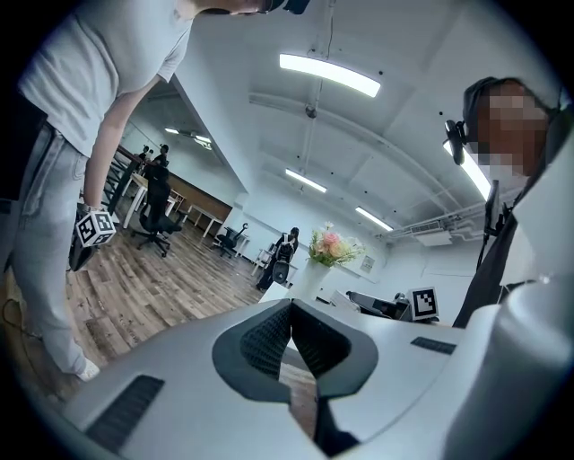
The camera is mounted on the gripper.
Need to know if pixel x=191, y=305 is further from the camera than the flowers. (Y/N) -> Y
